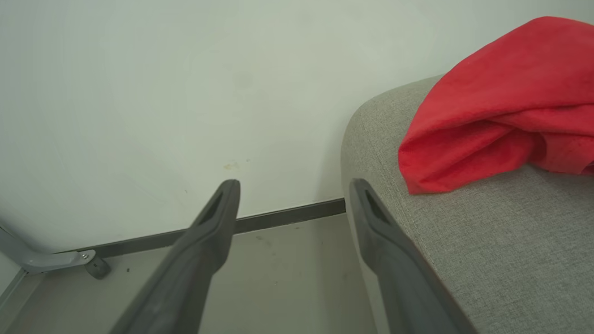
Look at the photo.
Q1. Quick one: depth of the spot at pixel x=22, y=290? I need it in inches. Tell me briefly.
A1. I'd estimate 27.2 inches.

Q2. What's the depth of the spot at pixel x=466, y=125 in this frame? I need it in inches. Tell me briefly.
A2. Roughly 8.3 inches.

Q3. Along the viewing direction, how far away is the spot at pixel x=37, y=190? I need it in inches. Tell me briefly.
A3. Approximately 24.8 inches.

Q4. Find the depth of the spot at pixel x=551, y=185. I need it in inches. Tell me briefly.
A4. 7.6 inches from the camera.

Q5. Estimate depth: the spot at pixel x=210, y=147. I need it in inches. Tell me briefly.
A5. 22.5 inches, roughly.

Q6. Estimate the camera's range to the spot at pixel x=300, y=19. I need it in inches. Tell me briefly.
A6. About 17.0 inches from the camera.

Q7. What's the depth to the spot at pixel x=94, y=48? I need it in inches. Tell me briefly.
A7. Estimated at 18.0 inches.

